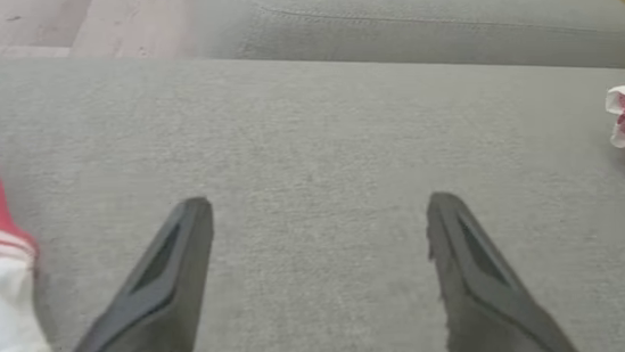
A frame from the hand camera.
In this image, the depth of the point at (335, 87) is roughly 36.4 cm.
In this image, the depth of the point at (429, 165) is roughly 28.9 cm.
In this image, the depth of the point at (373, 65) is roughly 40.7 cm.
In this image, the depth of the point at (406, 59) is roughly 62.2 cm.
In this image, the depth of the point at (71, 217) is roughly 23.3 cm.
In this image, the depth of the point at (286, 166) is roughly 27.6 cm.
